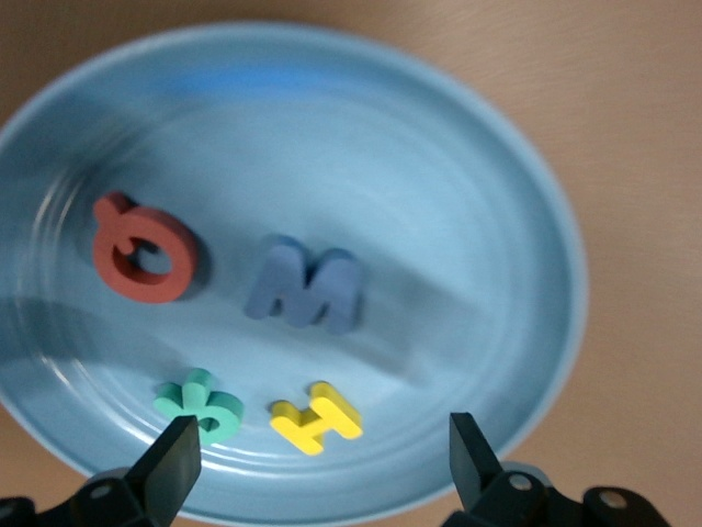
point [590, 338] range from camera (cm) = 17.5
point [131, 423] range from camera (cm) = 17.6
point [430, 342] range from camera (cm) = 16.8
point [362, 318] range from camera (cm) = 16.2
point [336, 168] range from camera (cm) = 13.3
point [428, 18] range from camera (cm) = 11.7
